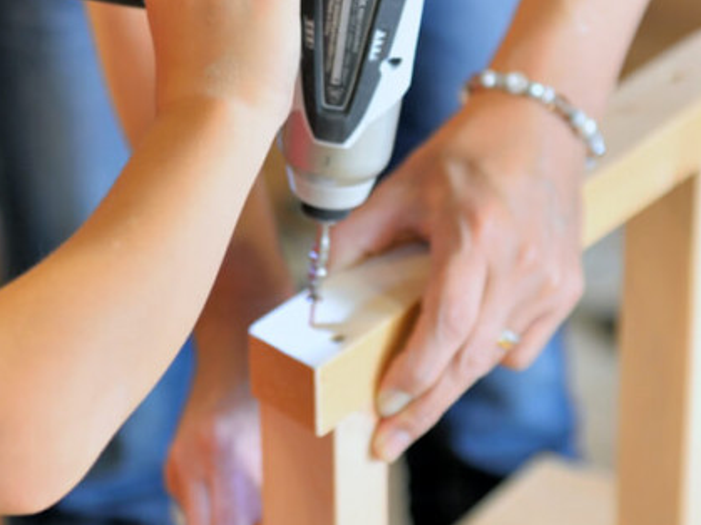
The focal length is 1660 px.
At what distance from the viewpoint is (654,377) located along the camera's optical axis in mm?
1004

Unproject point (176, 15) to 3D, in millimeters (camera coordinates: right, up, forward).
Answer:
(-66, 93, 623)

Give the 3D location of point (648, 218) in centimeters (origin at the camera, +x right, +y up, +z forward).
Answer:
(17, 3, 97)

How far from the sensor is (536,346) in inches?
33.9

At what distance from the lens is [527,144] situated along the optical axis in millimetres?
846

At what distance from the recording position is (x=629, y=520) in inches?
41.5

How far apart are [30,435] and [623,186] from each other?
410mm

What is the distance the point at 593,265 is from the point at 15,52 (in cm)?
141

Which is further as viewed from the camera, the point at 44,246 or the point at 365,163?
the point at 44,246

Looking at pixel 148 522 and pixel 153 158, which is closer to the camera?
pixel 153 158

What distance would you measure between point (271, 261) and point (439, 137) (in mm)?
110

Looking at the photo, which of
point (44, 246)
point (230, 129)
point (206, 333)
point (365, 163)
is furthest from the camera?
point (44, 246)

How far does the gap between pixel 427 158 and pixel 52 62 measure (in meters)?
0.34

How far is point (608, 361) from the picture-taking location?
7.15ft

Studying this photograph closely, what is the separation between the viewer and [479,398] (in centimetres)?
126

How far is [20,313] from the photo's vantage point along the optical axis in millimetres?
569

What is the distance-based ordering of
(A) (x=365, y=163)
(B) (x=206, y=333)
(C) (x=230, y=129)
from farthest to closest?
(B) (x=206, y=333) → (A) (x=365, y=163) → (C) (x=230, y=129)

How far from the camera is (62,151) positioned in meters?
1.12

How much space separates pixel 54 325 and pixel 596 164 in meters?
0.38

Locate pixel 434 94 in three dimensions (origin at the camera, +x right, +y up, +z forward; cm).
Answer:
(6, 11, 110)

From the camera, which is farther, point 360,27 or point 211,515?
point 211,515

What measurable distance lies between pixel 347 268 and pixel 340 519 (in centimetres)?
13

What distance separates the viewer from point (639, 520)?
1.04 metres
